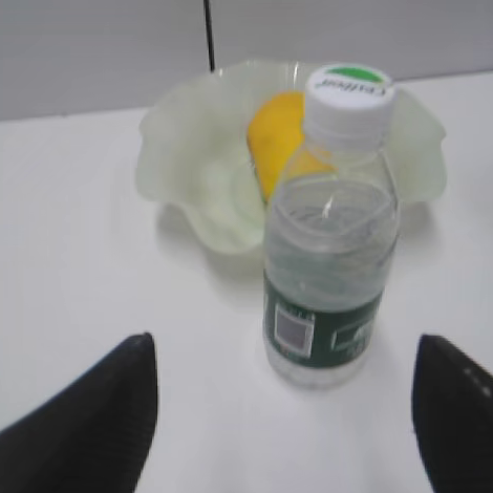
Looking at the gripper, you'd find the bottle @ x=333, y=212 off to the right in this shot.
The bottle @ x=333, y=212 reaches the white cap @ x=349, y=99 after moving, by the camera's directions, 0.2 centimetres right, 3.6 centimetres up and 3.1 centimetres back.
